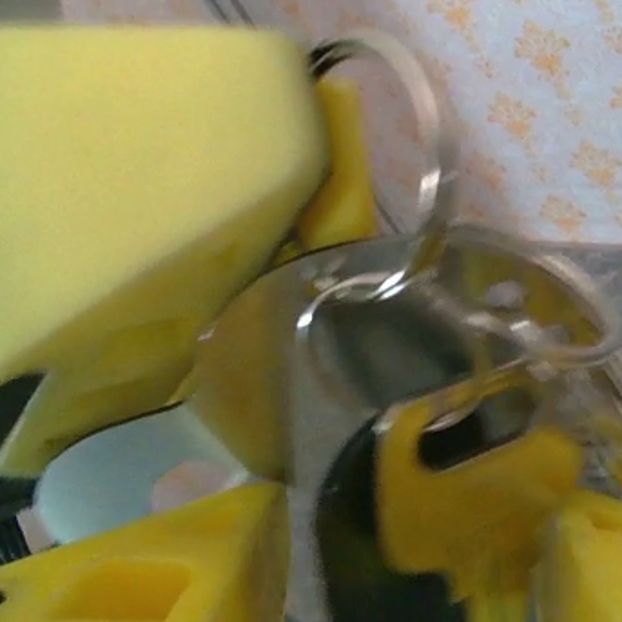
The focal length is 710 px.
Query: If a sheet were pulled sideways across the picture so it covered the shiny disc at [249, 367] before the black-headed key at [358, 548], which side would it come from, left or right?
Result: left
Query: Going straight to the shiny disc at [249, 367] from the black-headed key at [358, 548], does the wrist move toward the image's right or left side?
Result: left
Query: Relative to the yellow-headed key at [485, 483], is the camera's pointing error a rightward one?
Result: no
